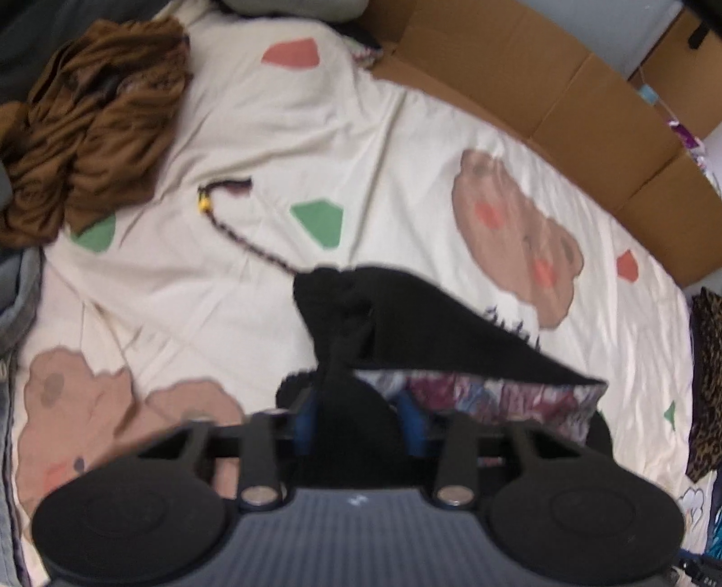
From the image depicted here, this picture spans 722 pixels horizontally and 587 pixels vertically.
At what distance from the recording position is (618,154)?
0.375 metres

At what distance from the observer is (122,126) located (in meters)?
0.197

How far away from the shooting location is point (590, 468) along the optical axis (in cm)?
5.8

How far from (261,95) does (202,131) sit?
77mm

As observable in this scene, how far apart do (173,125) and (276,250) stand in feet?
0.586

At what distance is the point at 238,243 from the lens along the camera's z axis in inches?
9.72

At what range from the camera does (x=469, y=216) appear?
315mm

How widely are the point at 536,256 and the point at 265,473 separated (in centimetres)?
35.1

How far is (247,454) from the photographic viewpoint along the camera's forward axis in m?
0.073

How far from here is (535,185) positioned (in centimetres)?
37.9

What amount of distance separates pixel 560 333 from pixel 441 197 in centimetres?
18.6

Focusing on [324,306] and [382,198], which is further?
[382,198]

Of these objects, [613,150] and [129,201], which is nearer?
[129,201]

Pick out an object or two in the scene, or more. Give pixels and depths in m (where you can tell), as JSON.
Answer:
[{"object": "crumpled brown garment", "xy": [86, 121]}, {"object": "black jacket", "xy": [406, 326], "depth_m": 0.183}, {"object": "printed bedsheet", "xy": [280, 135], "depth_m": 0.290}, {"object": "braided cord", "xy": [237, 238]}]

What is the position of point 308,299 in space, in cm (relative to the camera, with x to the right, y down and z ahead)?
(-2.9, -1.1, 19.2)

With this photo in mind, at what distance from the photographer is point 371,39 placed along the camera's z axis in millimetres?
410

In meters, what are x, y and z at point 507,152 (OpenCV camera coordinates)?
(0.208, -0.229, 0.386)

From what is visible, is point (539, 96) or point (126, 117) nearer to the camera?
point (126, 117)
